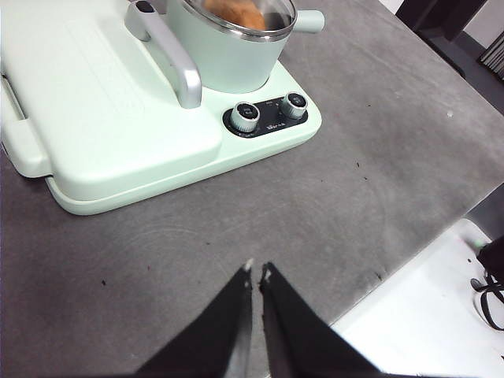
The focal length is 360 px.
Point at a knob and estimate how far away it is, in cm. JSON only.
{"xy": [246, 114], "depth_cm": 42.3}
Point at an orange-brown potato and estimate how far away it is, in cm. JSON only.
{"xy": [240, 12], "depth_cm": 43.0}
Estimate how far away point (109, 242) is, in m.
0.361
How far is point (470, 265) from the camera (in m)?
0.510
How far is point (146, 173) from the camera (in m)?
0.329
